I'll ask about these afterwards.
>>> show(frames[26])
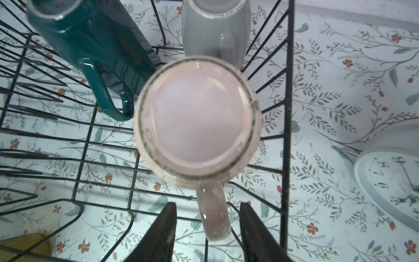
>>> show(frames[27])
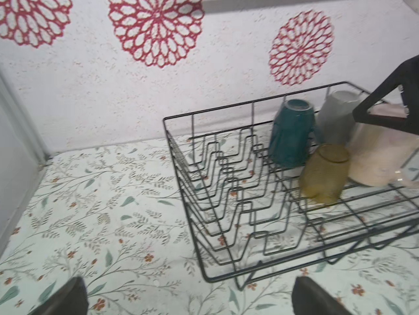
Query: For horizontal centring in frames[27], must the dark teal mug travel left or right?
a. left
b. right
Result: a. left
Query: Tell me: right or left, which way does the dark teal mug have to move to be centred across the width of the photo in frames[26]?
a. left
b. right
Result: b. right
